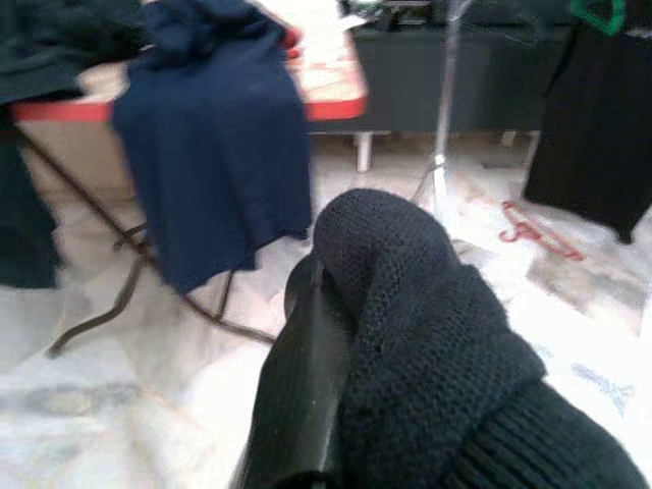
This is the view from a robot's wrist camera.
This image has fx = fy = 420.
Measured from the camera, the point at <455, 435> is 2.7 in away.
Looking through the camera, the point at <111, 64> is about 19.8 in away.
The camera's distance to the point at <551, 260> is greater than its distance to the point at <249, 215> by 34.3 in.
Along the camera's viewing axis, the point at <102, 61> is 19.7 in out.
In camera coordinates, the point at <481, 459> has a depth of 2.7 in.
